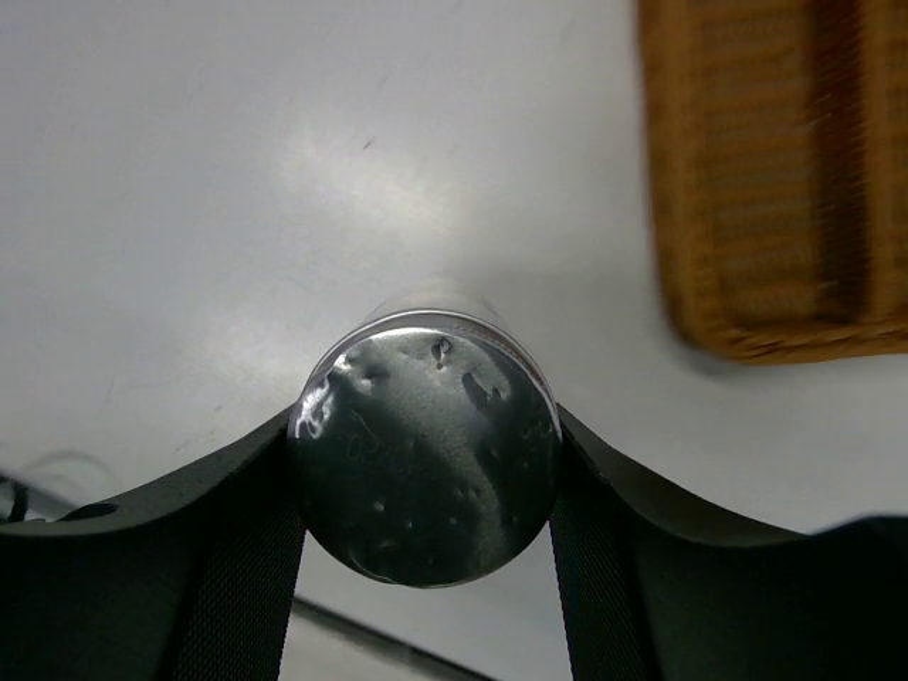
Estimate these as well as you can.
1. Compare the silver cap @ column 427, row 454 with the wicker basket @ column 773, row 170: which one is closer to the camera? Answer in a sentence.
The silver cap is closer.
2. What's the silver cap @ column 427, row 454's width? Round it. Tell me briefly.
Around 0.05 m, I'd say.
